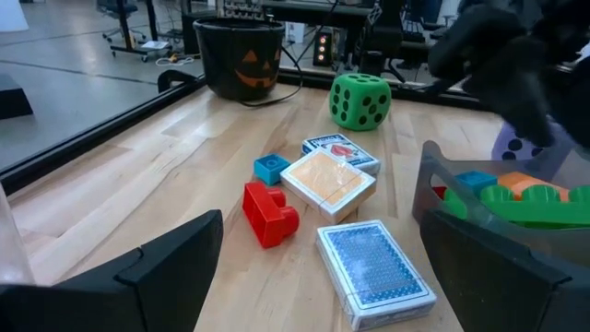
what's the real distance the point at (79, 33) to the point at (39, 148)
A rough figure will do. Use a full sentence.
From the point at (79, 33) to the point at (39, 148) it is 151 in.
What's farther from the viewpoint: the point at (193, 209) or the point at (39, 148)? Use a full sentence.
From the camera's viewpoint, the farther of the point at (193, 209) and the point at (39, 148) is the point at (39, 148).
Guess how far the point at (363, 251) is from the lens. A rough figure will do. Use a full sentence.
Along the camera's viewing axis, the point at (363, 251) is 10 in out.
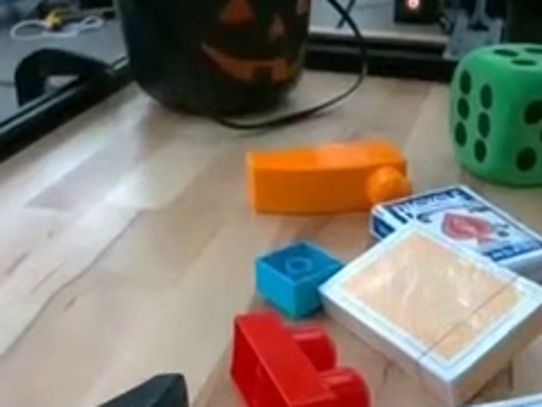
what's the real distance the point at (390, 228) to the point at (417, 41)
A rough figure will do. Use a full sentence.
From the point at (390, 228) to the point at (417, 41) it is 16 in.
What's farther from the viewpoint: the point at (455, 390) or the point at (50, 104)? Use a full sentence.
From the camera's viewpoint, the farther of the point at (455, 390) and the point at (50, 104) is the point at (50, 104).
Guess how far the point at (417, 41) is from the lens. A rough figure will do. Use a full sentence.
Along the camera's viewing axis, the point at (417, 41) is 30 in out.
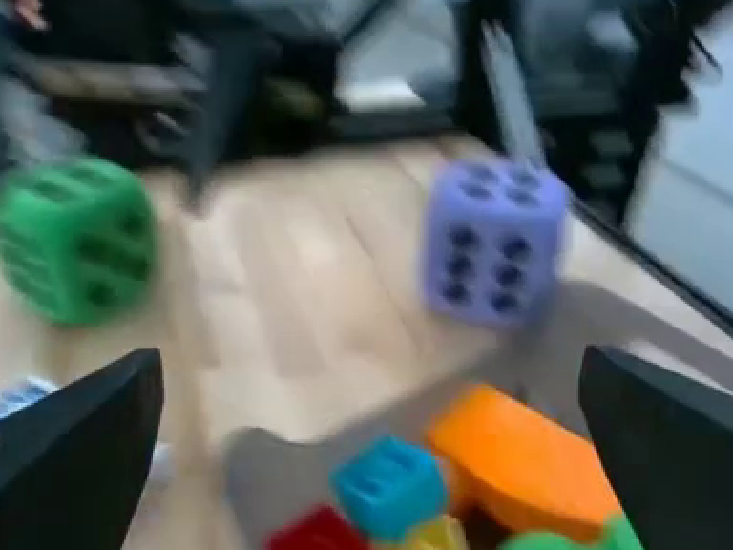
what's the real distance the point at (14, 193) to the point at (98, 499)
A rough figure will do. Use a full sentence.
From the point at (14, 193) to the point at (98, 499) it is 13 in.
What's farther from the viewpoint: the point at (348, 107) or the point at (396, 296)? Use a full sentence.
From the camera's viewpoint, the farther of the point at (348, 107) and the point at (396, 296) is the point at (348, 107).
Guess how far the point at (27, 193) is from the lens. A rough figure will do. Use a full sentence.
Along the camera's viewing axis, the point at (27, 193) is 14 in out.
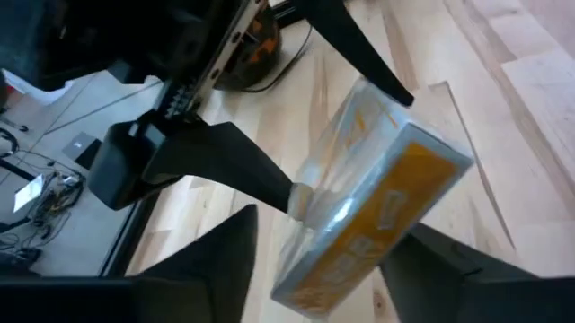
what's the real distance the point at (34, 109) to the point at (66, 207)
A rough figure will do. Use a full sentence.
From the point at (34, 109) to the point at (66, 207) it is 123 in.
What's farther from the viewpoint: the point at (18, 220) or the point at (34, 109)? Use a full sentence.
From the camera's viewpoint, the farther of the point at (18, 220) and the point at (34, 109) is the point at (34, 109).
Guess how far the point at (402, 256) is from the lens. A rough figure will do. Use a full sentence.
Along the camera's viewing axis, the point at (402, 256) is 3 in out.
